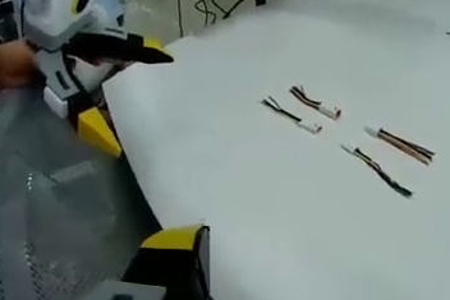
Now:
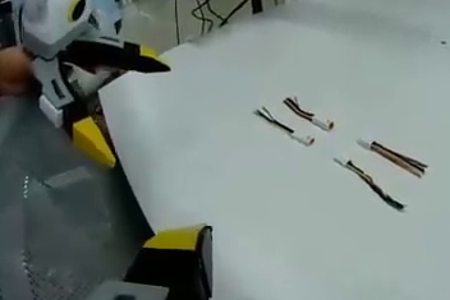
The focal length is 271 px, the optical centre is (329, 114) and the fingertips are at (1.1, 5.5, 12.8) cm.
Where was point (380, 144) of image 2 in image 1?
[387, 132]
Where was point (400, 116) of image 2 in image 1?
[406, 105]
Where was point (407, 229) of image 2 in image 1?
[413, 216]
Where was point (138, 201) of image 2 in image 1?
[142, 189]
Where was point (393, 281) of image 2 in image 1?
[400, 269]
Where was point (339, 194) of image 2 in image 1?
[345, 182]
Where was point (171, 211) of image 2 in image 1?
[174, 202]
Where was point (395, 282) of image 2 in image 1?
[402, 270]
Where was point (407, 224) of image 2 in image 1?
[414, 211]
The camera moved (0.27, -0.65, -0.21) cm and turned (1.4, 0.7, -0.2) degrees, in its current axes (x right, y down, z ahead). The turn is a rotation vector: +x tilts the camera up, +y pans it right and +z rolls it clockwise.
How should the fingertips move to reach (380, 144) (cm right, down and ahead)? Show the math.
Match in image 1: (387, 132)
Lens distortion: small
With the camera's turn undone = (387, 132) rotated by (-1.4, -0.7, 0.2) degrees = (384, 139)
Disparity in y = 139 - 144 = -5 px, too small to triangulate
Depth ≈ 29.7 cm
Right of the camera ≈ 5.7 cm
Down from the camera ≈ 3.4 cm
From the fingertips = (right, down, depth) - fingertips = (5.7, 3.4, 29.7) - (1.1, 5.5, 12.8) = (4.6, -2.1, 16.9) cm
Would the fingertips close on that exact spot? no
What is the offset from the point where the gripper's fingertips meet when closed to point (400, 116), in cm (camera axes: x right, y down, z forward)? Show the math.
Match in image 1: (406, 105)
Lens distortion: small
With the camera's turn undone = (406, 105) rotated by (-1.4, -0.7, 0.2) degrees = (402, 112)
Disparity in y = 112 - 116 = -4 px, too small to triangulate
Depth ≈ 34.4 cm
Right of the camera ≈ 9.2 cm
Down from the camera ≈ 0.3 cm
From the fingertips = (right, down, depth) - fingertips = (9.2, 0.3, 34.4) - (1.1, 5.5, 12.8) = (8.1, -5.2, 21.6) cm
Would the fingertips close on that exact spot? no
